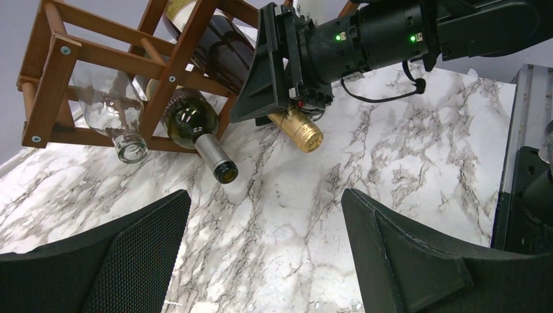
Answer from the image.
### The wine rack near (53, 78): still ahead of the fingertips after they advance 0.2 meters in the direction they face?
A. No B. Yes
A.

### For the wine rack near (53, 78), what's the left/right correction for the gripper?
A. 0.21 meters left B. 0.21 meters right
A.

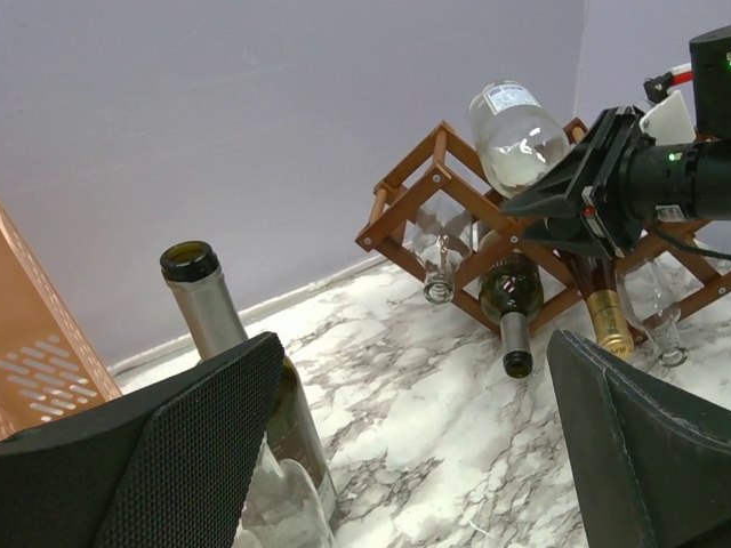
### The green bottle near (207, 307): still ahead of the fingertips after they advance 0.1 meters in the direction they face?
A. Yes B. No
B.

### For the gold-foiled bottle near (604, 317), what's the left/right correction for the gripper?
A. 0.15 meters left B. 0.15 meters right
B.

